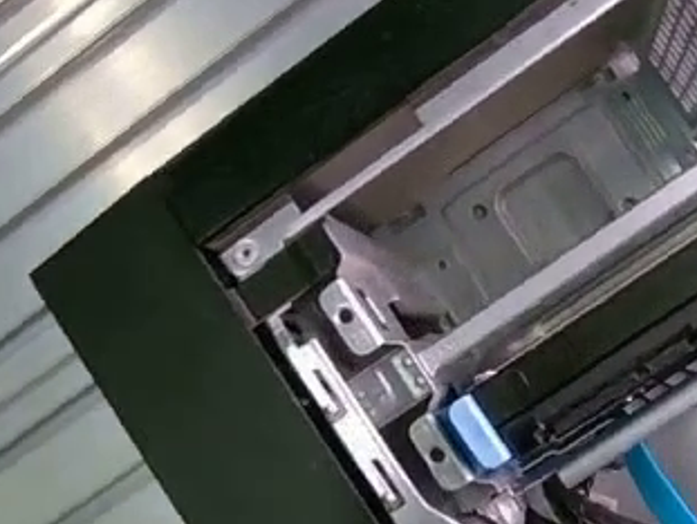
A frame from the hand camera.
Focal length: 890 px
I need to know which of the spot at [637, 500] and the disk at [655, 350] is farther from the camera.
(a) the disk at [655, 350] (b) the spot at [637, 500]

b

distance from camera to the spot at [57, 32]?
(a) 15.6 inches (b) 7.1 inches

a

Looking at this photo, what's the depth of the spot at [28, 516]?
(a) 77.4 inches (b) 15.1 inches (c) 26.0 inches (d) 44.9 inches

b

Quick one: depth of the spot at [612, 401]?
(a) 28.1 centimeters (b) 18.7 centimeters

b

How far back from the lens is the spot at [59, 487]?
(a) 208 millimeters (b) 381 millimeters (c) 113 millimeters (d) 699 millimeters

b

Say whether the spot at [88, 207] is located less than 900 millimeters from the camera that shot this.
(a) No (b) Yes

b

